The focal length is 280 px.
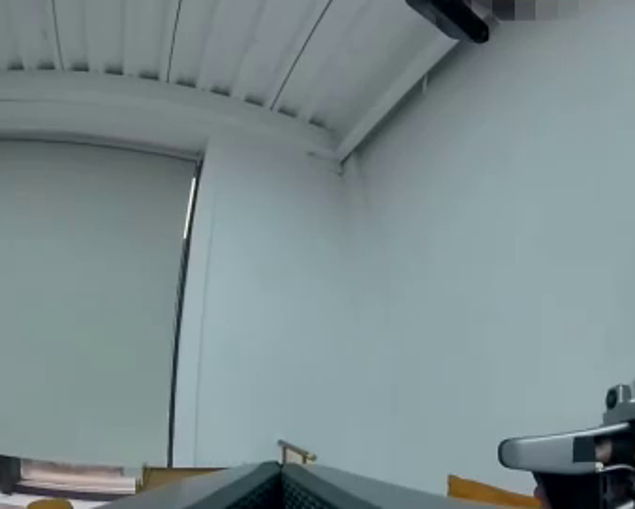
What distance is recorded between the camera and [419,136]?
1.680 m

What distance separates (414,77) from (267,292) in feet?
4.955

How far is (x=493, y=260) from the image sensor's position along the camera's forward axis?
1.148m

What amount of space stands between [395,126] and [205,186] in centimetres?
125.8

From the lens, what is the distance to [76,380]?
0.947m

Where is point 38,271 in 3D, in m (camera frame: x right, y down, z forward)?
(-1.380, 0.003, 1.045)

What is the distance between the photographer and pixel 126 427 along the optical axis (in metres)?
0.976

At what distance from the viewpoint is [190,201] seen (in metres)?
1.651

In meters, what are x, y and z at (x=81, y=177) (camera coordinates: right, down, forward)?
(-1.329, -0.523, 1.353)

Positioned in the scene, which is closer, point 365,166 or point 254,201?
point 254,201

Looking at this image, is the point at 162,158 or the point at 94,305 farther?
the point at 162,158

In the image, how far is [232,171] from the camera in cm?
169.9

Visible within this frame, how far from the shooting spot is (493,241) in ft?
3.838

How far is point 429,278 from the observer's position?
1397mm

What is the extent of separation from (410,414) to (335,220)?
4.230ft

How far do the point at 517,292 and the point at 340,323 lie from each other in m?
0.956

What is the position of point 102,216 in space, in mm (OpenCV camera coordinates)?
(-1160, -263, 1334)

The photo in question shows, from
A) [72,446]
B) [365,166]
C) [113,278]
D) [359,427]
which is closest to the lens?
[72,446]

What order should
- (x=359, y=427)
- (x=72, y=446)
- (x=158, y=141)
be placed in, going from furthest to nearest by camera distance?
(x=158, y=141) > (x=359, y=427) > (x=72, y=446)

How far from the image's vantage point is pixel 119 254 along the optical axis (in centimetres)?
130.4

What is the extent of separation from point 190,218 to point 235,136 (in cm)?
65.2

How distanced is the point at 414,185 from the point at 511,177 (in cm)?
55.5
